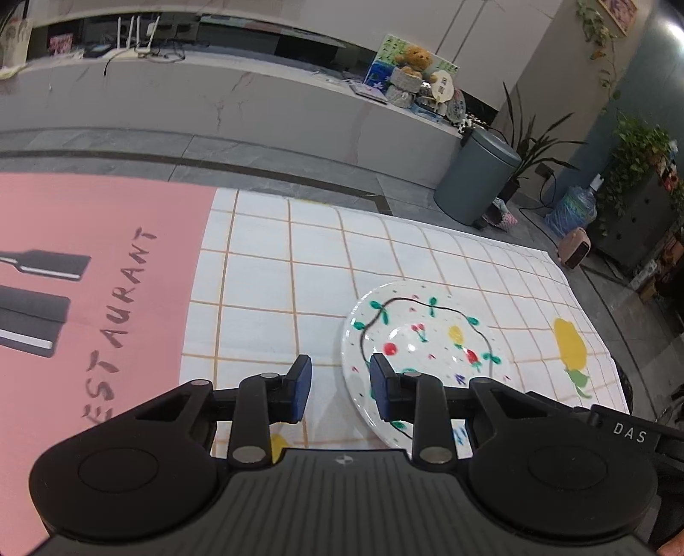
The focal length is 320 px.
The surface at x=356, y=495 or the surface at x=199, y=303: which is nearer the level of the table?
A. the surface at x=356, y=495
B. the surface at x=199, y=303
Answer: B
